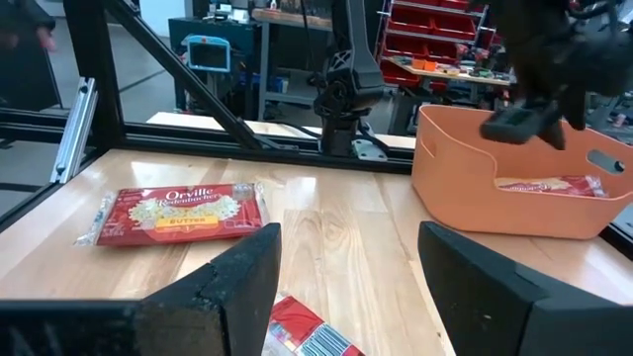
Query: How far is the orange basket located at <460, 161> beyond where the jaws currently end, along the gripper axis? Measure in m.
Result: 0.246 m
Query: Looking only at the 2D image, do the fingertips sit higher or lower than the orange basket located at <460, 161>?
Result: Lower
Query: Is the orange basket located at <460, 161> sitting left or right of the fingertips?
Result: Right
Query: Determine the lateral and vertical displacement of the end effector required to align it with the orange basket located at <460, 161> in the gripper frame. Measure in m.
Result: Right 0.148 m; down 0.051 m
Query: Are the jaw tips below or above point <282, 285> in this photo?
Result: Above
